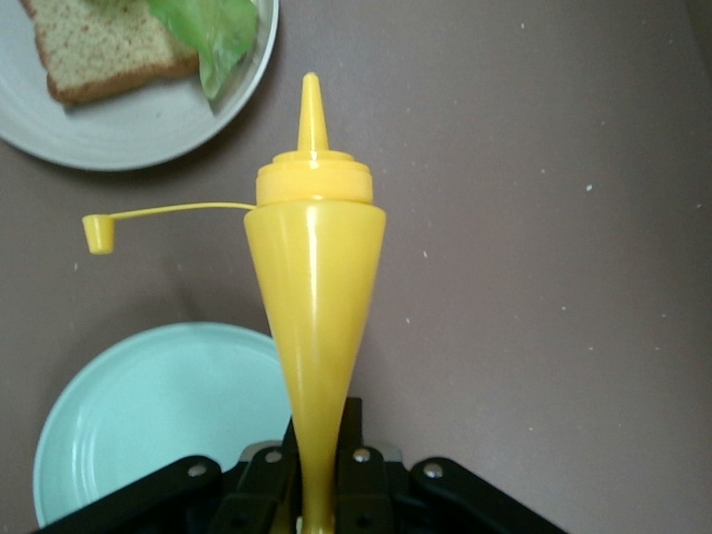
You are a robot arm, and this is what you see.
> Depth to the yellow squeeze bottle at (317, 289), please.
Around 12.3cm.
> Please tell me the depth of pixel (456, 372) as seen from the camera.
Around 30.2cm.
> Which is the more distant of pixel (513, 340) and pixel (407, 496)?
Pixel (513, 340).
> From where this photo was taken, how far away is pixel (19, 333)?
Around 27.5cm.
> Could you estimate how far pixel (491, 282) is from the camera?
Around 30.0cm.
> Is the gap between the camera and pixel (129, 433) smaller than 51cm? (Y/N)
Y.
